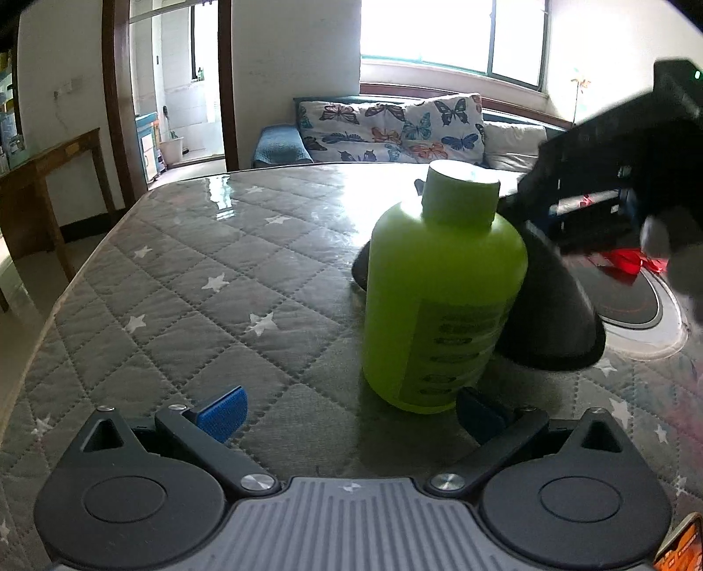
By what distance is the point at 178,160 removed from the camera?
120.80 inches

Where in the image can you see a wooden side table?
[41, 175]

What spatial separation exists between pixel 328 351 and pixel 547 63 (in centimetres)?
367.5

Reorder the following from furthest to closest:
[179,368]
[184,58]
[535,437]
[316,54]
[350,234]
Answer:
[184,58] > [316,54] > [350,234] > [179,368] > [535,437]

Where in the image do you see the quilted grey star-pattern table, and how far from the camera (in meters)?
(198, 272), 0.262 meters

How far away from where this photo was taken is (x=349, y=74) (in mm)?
1602

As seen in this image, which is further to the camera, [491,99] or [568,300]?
[491,99]

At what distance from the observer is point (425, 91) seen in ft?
6.453

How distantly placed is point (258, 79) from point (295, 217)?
178.3cm

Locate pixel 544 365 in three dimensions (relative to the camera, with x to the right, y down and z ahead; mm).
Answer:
(100, 30, 149)

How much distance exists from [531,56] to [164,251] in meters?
3.630

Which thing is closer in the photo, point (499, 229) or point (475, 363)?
point (499, 229)

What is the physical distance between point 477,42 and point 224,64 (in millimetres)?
2219

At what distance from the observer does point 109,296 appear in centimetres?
23.4

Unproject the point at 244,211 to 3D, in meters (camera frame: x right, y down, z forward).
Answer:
(-0.129, -0.116, 0.362)

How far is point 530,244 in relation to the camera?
5.54 inches

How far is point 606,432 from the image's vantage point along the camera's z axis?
2.66 inches

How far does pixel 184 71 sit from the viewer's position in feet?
9.287

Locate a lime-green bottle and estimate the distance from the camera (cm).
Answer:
[444, 290], 10.8 cm

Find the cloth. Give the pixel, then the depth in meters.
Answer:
[549, 308], 0.144 meters

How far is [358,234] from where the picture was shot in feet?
1.044
